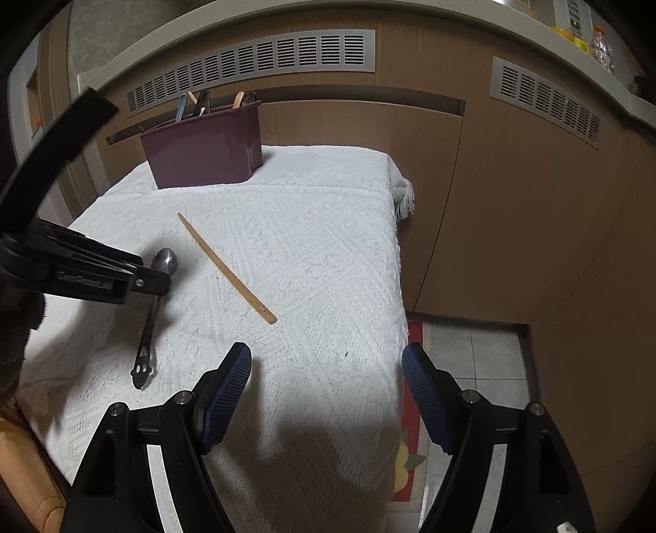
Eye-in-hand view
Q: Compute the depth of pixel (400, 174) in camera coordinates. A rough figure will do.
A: 0.40 meters
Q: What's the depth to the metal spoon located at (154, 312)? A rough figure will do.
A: 0.16 meters
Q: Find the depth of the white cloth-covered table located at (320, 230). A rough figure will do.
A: 0.23 meters
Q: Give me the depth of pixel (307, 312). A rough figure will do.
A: 0.16 meters
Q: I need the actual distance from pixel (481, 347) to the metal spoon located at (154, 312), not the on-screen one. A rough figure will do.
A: 0.83 meters
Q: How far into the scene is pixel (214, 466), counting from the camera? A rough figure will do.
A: 0.09 meters
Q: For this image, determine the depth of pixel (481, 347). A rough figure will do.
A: 0.68 meters
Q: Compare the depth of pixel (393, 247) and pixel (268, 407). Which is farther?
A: pixel (393, 247)
